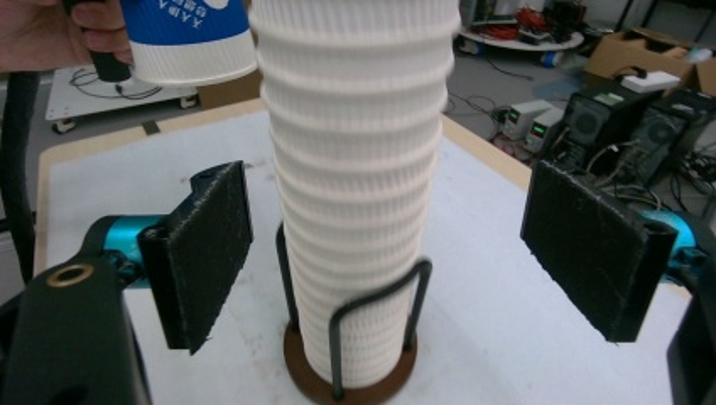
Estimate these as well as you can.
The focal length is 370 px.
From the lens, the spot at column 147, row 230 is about 7 centimeters away.
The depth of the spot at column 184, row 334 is 7 centimeters.
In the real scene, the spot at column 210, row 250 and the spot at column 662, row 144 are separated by 179 centimeters, point to point.
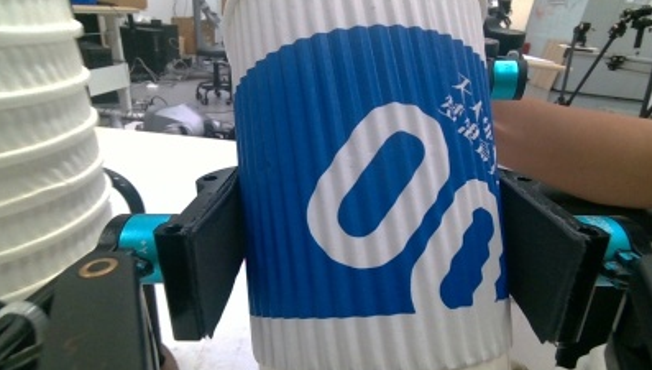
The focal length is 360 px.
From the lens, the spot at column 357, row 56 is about 7 centimeters away.
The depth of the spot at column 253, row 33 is 8 centimeters.
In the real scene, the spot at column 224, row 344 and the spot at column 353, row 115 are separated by 21 centimeters, point to point.
